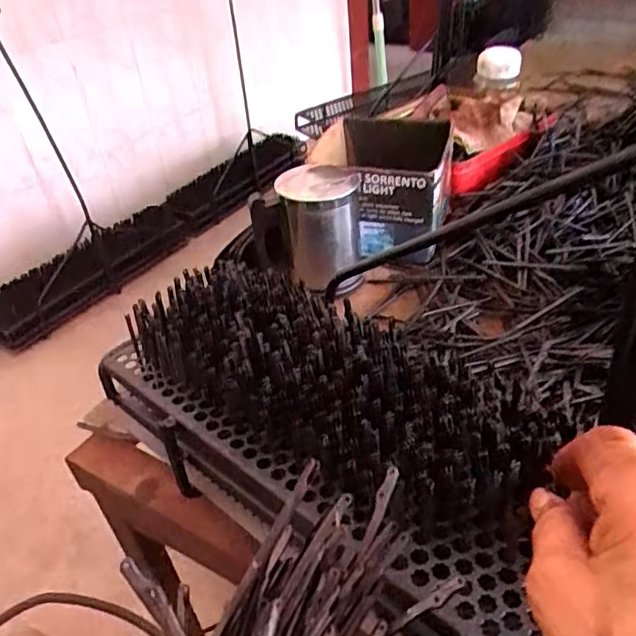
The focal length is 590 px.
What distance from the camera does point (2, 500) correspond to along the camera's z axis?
1168 mm

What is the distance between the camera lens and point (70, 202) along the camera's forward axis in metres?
1.440

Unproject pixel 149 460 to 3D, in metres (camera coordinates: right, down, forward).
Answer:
(-0.133, 0.113, 0.466)

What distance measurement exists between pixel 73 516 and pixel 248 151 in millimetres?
1312

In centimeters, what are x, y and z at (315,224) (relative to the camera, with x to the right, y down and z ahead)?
(-0.3, -8.8, 54.9)

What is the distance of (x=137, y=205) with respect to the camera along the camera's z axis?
6.582ft

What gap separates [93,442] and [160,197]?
1.699 metres

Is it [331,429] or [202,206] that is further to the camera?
[202,206]

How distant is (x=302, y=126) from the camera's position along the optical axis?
137.7 centimetres

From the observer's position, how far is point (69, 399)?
1.309 meters

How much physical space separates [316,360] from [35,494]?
3.471 ft

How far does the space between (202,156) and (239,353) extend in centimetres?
173.7

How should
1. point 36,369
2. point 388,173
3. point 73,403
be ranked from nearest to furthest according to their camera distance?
point 388,173 < point 73,403 < point 36,369

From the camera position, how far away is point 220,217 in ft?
5.951

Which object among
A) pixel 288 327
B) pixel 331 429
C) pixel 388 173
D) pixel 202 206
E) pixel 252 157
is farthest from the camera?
pixel 252 157

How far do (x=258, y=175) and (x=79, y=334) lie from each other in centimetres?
74.2

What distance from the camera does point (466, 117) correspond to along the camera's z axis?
84.8 cm

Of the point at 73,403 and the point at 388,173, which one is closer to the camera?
the point at 388,173

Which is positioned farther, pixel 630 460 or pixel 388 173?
pixel 388 173

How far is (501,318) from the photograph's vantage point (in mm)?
543

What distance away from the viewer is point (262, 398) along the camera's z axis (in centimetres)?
32.5

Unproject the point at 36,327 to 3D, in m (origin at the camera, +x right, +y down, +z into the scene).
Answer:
(-0.726, 0.023, 1.517)

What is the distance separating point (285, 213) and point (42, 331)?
46.78 inches
